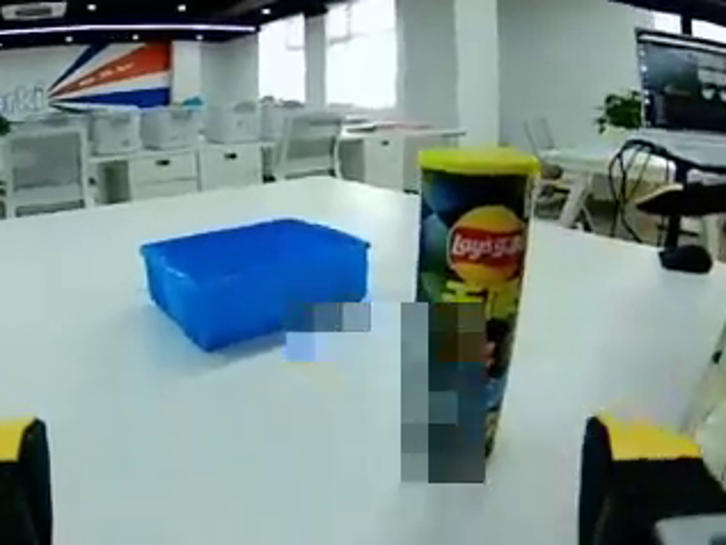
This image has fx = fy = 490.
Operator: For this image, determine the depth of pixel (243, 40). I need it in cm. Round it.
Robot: approx. 592 centimetres
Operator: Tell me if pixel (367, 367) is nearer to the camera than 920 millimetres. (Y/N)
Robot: Y
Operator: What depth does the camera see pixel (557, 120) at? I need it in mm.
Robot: approx. 4801 millimetres
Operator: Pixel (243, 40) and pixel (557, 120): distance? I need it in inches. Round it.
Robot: approx. 167 inches
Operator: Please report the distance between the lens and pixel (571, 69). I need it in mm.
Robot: approx. 4527 millimetres
